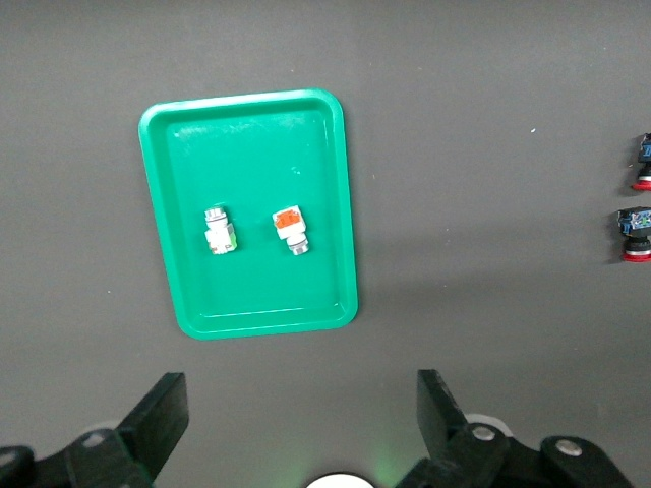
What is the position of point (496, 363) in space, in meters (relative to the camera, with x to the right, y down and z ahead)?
(0.270, 0.185, 0.630)

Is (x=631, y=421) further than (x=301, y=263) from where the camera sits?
Yes

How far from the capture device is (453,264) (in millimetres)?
585

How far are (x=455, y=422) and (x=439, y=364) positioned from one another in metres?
0.549

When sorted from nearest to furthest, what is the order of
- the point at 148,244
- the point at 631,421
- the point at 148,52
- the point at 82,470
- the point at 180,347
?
the point at 82,470, the point at 148,52, the point at 148,244, the point at 180,347, the point at 631,421

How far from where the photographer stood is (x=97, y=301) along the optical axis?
590 mm

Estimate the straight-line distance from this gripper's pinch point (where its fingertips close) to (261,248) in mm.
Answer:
422

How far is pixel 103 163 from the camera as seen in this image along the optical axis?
0.538 metres

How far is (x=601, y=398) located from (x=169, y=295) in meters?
0.718

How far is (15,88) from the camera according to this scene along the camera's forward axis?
1.677 ft

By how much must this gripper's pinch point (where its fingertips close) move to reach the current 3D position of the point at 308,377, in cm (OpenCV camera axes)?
(-2.1, 14.5, 46.6)

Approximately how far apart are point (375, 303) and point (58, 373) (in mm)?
514

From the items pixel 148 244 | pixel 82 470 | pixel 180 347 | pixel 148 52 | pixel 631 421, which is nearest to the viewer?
pixel 82 470

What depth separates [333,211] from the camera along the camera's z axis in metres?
0.554

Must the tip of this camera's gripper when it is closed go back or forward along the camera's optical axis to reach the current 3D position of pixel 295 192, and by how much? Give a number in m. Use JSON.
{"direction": "forward", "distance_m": 0.388}

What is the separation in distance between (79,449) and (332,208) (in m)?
0.471

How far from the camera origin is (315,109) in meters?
0.519

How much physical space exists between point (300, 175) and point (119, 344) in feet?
1.264

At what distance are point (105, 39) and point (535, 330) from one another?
0.738 m

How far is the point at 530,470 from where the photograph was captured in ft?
0.322

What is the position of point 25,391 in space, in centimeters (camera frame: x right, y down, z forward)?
(-48.5, 23.0, 62.7)

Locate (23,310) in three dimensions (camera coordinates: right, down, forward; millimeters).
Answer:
(-461, 94, 591)

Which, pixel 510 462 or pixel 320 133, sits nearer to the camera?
pixel 510 462

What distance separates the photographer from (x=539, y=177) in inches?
21.80

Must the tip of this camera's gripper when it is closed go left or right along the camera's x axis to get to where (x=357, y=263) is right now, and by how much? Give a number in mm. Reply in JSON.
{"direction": "right", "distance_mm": 53}

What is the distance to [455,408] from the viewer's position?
0.120 m

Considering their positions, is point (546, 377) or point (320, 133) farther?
point (546, 377)
